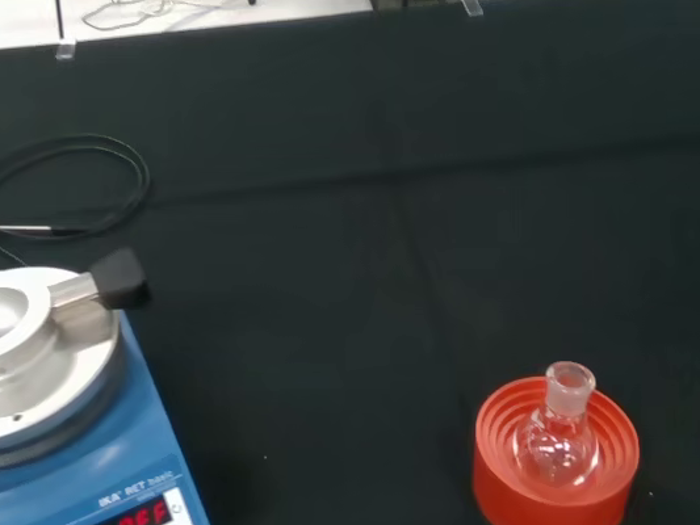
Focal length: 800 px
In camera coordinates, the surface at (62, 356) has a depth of 48.3 cm.
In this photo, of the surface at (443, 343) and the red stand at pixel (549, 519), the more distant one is the surface at (443, 343).
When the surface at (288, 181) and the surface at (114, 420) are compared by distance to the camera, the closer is the surface at (114, 420).
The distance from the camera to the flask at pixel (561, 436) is 47.3 cm.
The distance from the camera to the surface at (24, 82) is 91.3 cm.
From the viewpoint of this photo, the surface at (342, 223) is 71.5 cm away.
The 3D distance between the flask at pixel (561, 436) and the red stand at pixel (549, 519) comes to 4.7 cm.
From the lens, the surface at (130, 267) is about 50.8 cm away.
